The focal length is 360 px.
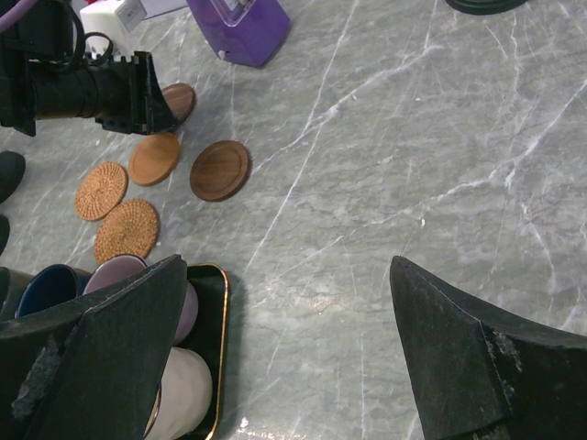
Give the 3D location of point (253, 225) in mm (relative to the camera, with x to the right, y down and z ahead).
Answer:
(-56, 8, 431)

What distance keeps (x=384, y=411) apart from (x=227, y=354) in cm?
16.8

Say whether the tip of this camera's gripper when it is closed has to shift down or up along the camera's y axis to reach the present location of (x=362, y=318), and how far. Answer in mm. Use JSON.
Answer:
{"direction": "down", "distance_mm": 78}

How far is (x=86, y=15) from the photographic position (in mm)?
402

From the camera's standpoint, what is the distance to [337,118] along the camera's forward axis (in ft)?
1.460

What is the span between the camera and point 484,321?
0.259 feet

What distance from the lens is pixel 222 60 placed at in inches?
22.21

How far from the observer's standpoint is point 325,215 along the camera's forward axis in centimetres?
40.2

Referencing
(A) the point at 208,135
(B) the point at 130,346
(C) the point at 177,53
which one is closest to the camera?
(B) the point at 130,346

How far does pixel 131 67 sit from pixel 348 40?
11.07 inches

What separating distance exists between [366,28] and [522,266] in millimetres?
360

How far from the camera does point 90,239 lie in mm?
521

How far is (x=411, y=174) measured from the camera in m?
0.384

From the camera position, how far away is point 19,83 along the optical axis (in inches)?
13.07

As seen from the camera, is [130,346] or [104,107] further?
[104,107]

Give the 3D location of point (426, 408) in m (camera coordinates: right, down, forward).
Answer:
(0.037, 0.055, 0.104)

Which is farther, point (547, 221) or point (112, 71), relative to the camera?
point (112, 71)

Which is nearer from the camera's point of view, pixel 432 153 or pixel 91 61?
pixel 432 153

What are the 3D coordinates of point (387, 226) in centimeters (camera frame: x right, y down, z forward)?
(9.0, 0.8, 37.2)

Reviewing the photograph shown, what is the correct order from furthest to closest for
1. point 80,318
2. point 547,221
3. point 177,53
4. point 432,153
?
point 177,53
point 432,153
point 547,221
point 80,318

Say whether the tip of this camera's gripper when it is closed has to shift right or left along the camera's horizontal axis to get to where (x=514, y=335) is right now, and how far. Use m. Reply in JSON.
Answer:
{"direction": "right", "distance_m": 0.046}

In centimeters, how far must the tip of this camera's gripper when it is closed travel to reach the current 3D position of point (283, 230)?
26.5

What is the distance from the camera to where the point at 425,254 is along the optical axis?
13.74 inches

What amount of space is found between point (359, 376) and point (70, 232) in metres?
0.475

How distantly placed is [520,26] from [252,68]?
0.347m

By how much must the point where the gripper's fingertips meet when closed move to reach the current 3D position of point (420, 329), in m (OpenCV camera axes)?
(0.042, 0.015, -0.041)

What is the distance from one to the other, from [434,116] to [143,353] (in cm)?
38.5
